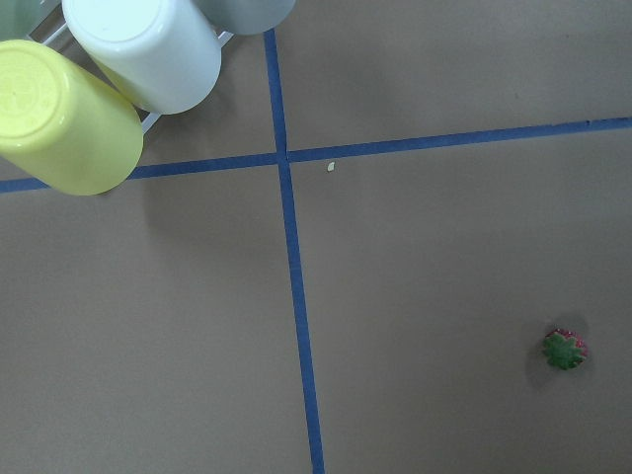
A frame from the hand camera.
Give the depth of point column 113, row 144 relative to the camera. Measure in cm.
Around 26.9 cm
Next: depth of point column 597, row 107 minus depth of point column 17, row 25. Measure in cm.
Around 9.6 cm
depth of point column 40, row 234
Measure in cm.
Around 37.1 cm
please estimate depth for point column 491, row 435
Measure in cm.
Around 37.9 cm
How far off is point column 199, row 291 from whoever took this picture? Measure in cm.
Around 37.5 cm
